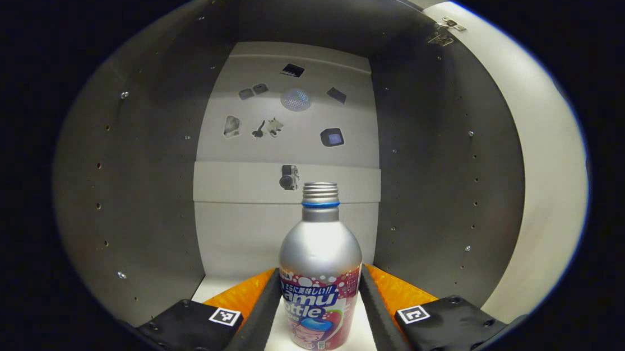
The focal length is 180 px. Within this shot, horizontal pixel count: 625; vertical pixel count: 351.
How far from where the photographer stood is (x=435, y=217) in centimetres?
18.7

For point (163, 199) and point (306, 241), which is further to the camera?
point (163, 199)

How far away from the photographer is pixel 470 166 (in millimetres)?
143

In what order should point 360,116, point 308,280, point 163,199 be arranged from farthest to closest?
point 360,116 → point 163,199 → point 308,280

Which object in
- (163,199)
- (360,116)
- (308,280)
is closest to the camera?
(308,280)

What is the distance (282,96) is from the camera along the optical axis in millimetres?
273

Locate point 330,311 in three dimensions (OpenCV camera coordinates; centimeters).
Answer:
(1.1, 10.4, 8.8)

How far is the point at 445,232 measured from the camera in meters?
0.167

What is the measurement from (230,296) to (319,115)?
29.7 centimetres

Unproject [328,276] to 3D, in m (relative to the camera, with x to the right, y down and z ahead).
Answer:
(0.009, 0.068, 0.090)

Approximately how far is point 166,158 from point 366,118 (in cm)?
32.6

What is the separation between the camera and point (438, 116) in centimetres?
18.4

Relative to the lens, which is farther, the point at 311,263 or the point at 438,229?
the point at 438,229

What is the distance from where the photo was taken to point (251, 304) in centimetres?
7.5

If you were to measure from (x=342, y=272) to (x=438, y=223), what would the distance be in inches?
6.58

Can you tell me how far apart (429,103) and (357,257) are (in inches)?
9.51

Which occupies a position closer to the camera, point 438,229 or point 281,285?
point 281,285

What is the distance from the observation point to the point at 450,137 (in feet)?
0.552

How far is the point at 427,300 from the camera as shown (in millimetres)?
62

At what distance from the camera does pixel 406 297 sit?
7.2 centimetres

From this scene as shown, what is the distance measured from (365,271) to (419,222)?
144 millimetres

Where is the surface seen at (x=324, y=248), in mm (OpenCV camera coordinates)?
(7, 49, 98)

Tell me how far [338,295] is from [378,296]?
0.026 meters
